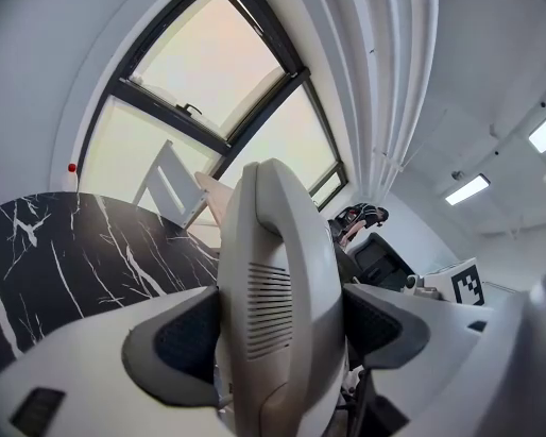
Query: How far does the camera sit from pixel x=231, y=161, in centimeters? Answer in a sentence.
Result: Seen from the camera, pixel x=231, y=161 lies at a depth of 120.2 centimeters.
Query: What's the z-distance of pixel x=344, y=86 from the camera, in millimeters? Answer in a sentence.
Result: The distance from the camera to pixel x=344, y=86 is 904 millimeters.
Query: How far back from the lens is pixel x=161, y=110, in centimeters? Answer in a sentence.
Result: In camera coordinates, pixel x=161, y=110 has a depth of 69.4 centimeters.
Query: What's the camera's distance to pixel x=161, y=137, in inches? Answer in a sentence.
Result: The camera is separated from pixel x=161, y=137 by 32.7 inches.
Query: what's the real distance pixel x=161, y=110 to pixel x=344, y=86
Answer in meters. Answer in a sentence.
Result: Between pixel x=161, y=110 and pixel x=344, y=86, the distance is 1.243 meters.
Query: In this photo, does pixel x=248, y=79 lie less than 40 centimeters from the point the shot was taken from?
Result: no
